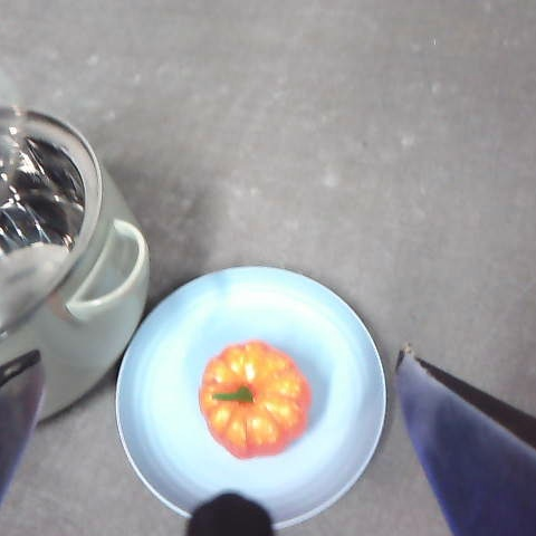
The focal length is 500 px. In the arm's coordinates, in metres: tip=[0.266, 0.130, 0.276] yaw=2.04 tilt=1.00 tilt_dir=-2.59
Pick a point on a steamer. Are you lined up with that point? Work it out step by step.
Steamer: pixel (96, 289)
Where the gripper would land, going straight down: (266, 525)
Gap right in the image ≈ -0.103 m
Gap up in the image ≈ 0.126 m
Image right, in the arm's axes = (cos(yaw), sin(yaw)) = (cos(2.04), sin(2.04)) = (-0.452, 0.892)
Image up, in the arm's axes = (-sin(yaw), cos(yaw)) = (-0.892, -0.452)
Move = gap right · image right + gap up · image up = -0.103 · (-0.452, 0.892) + 0.126 · (-0.892, -0.452) = (-0.066, -0.149) m
New position = tip + move = (0.266, 0.130) + (-0.066, -0.149) = (0.200, -0.019) m
Length of the move = √((-0.066)² + (-0.149)²) = 0.163 m
Lined up (within 0.02 m)? 0.163 ≥ 0.02, so no
